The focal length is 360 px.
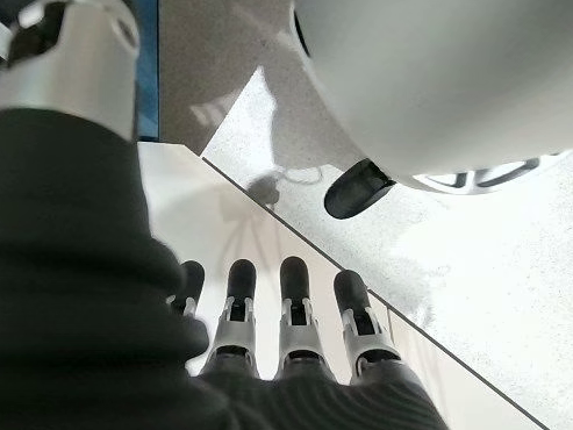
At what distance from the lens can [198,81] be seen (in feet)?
2.100

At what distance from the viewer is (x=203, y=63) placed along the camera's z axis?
0.633 meters

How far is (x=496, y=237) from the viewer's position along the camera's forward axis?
1.961 ft

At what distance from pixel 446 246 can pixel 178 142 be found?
19.58 inches

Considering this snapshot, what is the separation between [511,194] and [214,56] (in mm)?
526

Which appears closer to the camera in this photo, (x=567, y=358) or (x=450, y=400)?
(x=450, y=400)

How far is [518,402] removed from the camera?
0.628 m

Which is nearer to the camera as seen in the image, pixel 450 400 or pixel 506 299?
pixel 450 400

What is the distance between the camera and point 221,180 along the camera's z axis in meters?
0.537

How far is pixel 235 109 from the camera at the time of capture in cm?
63.6

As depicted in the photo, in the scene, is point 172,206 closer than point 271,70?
Yes

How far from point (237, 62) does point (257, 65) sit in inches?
1.44

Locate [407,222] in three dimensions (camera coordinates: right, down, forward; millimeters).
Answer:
(196, 11, 618)

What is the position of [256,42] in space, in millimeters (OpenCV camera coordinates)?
(-52, -296, 610)

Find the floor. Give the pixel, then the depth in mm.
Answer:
[510,292], 607 mm

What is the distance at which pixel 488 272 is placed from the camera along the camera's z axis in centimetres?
60.9

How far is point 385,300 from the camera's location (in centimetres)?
64.5

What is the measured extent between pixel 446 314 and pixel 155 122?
543 millimetres
